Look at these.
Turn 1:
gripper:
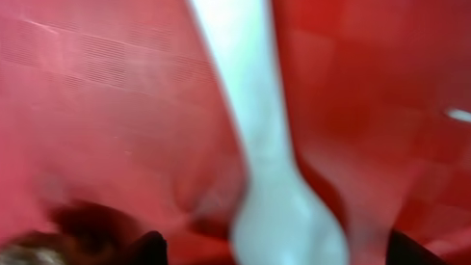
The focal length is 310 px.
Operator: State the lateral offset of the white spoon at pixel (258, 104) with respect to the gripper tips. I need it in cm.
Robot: left by 0.4 centimetres
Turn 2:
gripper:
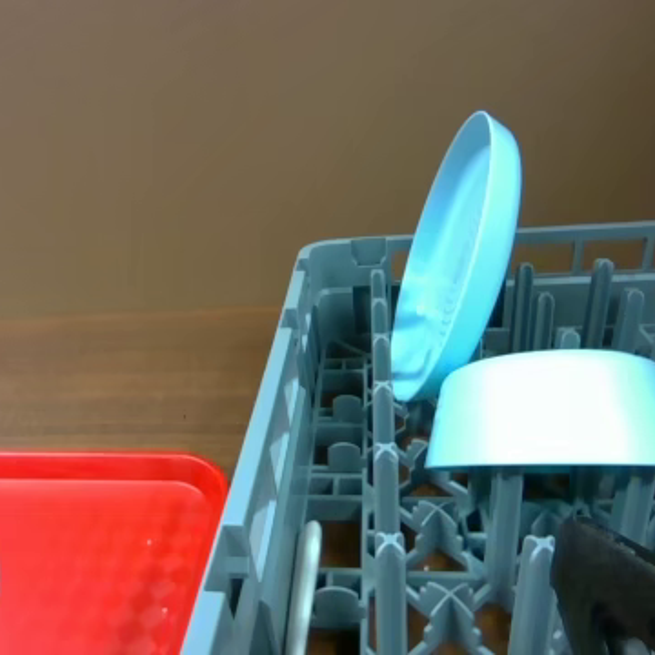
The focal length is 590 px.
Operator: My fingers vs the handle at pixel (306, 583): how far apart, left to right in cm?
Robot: right by 1.5 centimetres
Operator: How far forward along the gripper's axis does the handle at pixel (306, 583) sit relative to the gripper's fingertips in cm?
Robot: approximately 12.4 centimetres
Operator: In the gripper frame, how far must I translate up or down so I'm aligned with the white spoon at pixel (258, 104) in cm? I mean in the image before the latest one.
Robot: up by 4.5 centimetres
